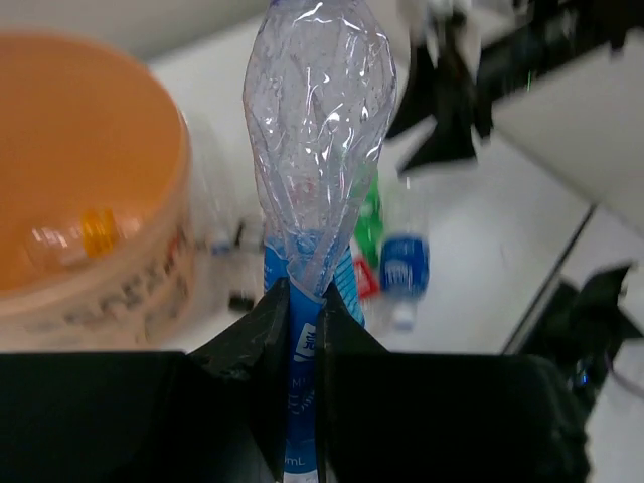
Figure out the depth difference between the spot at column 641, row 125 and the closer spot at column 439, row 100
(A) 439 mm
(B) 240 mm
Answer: B
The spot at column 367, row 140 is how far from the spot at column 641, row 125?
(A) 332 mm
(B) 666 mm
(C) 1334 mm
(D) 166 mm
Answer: B
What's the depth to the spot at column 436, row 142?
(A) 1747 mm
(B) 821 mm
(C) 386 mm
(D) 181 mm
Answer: C
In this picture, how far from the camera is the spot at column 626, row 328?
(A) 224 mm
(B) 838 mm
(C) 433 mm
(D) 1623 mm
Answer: C
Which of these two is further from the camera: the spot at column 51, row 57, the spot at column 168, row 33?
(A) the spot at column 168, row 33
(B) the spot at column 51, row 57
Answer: A
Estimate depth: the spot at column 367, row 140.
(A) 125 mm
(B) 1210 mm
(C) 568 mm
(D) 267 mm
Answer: A
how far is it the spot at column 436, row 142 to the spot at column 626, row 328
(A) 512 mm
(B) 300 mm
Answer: B
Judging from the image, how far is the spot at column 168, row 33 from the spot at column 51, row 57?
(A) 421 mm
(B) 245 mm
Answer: A
